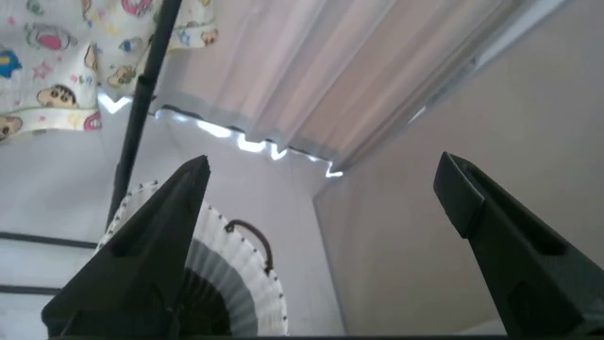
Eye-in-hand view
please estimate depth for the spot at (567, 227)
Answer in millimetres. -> 771 millimetres
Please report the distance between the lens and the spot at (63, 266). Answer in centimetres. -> 87 centimetres
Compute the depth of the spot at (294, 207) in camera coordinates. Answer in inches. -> 59 inches
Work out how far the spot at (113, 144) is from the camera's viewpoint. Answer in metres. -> 1.18 metres
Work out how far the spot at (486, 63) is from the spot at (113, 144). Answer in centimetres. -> 143 centimetres
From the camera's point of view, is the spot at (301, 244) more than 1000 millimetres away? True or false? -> true
